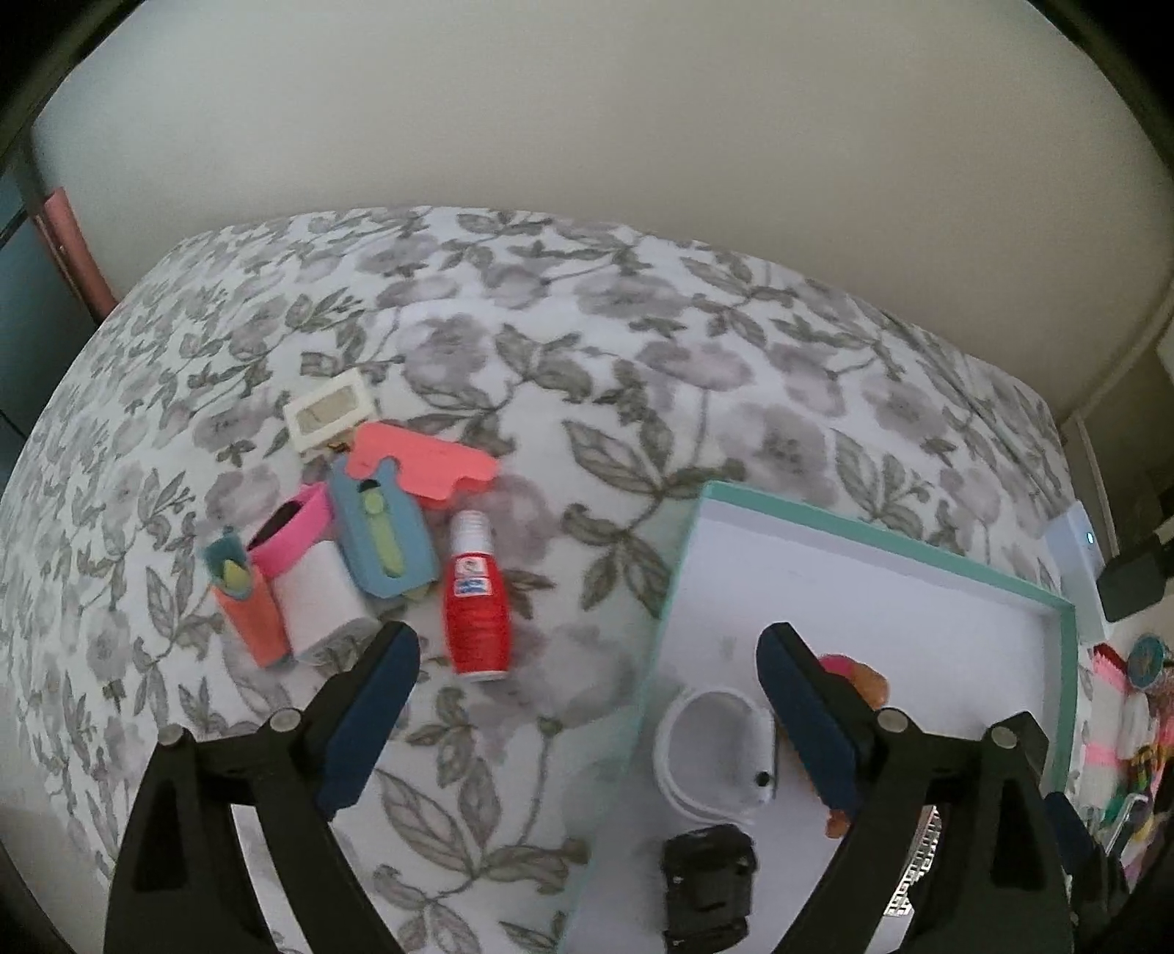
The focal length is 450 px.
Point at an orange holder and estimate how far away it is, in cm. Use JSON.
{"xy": [246, 610], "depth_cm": 13.6}
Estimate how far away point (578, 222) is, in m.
0.340
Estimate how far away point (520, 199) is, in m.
0.365
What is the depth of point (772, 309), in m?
0.292
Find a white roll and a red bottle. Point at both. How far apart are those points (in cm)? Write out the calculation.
White roll: at (320, 595), depth ≈ 16.9 cm
Red bottle: at (475, 613), depth ≈ 17.6 cm
Gap in the image plane ≈ 7.1 cm
Depth gap = 17.6 − 16.9 = 0.7 cm
Distance = √(gap in the image plane² + depth gap²) = √(7.1² + 0.7²) = 7.1 cm
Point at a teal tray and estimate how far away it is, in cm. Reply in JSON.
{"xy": [737, 590], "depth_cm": 19.7}
